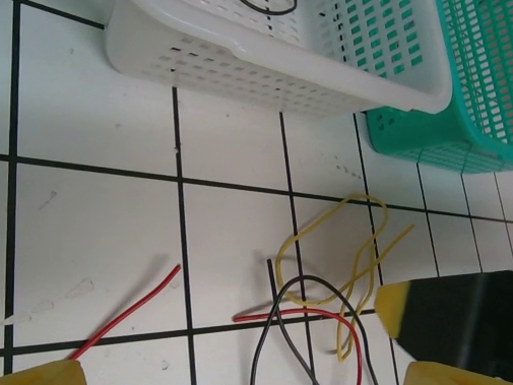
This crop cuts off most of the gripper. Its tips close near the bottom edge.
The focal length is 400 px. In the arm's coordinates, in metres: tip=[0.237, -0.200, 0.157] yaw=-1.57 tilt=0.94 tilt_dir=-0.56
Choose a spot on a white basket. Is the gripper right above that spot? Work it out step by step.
White basket: pixel (358, 49)
Spot straight below the gripper: (75, 365)
Offset right in the picture ~ 0.189 m
Offset up in the picture ~ 0.258 m
Picture right, in the arm's axes = (cos(yaw), sin(yaw)) = (cos(-1.57), sin(-1.57)) = (0.001, -1.000)
Picture up, in the arm's axes = (-sin(yaw), cos(yaw)) = (1.000, 0.001)
Move = offset right * picture right + offset up * picture up = 0.189 * (0.001, -1.000) + 0.258 * (1.000, 0.001) = (0.258, -0.189) m
Target = tip + move = (0.237, -0.200) + (0.258, -0.189) = (0.495, -0.389) m
Distance to move = sqrt(0.258**2 + (-0.189)**2) = 0.320 m
Lined up (within 0.02 m)? 0.320 >= 0.02, so no
